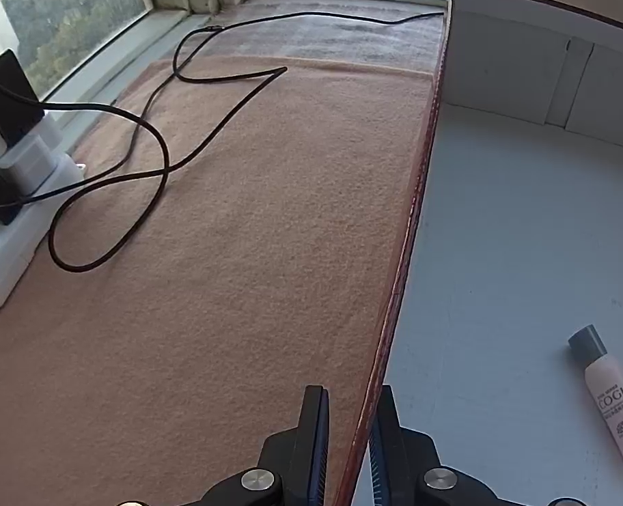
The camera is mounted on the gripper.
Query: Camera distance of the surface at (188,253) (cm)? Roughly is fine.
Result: 24 cm
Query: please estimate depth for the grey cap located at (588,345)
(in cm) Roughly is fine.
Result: 17 cm
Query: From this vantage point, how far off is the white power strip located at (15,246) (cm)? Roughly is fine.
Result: 24 cm
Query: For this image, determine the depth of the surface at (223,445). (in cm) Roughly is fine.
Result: 17 cm
